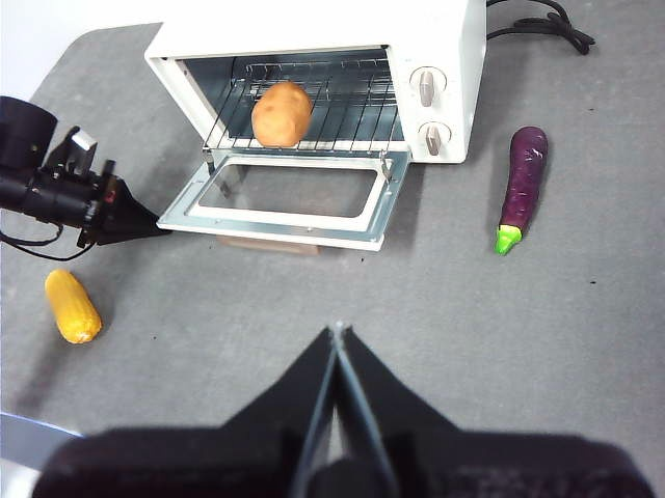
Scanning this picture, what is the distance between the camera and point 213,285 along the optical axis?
0.61m

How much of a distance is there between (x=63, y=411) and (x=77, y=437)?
43mm

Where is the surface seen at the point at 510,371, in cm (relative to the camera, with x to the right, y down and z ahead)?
(16.7, 12.3, 46.4)

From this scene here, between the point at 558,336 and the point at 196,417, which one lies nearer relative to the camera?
the point at 558,336

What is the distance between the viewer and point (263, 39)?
496mm

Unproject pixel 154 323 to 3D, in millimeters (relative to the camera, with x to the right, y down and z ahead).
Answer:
(-238, 96, 598)

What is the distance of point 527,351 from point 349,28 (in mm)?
368

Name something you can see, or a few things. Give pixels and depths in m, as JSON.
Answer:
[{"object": "yellow corn cob", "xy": [73, 305], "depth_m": 0.598}, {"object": "oven door", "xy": [273, 224], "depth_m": 0.565}, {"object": "cream-white oven", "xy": [436, 31], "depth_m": 0.432}, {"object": "orange-brown potato", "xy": [280, 114], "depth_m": 0.529}, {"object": "purple eggplant", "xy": [522, 182], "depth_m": 0.529}]

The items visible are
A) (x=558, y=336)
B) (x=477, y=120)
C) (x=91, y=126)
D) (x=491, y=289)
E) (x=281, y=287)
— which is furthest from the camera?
(x=91, y=126)

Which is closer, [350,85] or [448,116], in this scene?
[448,116]

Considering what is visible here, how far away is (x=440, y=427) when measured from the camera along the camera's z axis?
8.0 centimetres

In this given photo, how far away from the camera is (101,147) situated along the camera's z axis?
0.81 m

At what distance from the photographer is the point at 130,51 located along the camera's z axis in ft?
3.13

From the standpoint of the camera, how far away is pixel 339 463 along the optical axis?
0.553 ft

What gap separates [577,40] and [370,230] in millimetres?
414

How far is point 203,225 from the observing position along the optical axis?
1.946 feet

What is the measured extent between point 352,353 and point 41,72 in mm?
1159

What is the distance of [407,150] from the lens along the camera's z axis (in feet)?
1.90
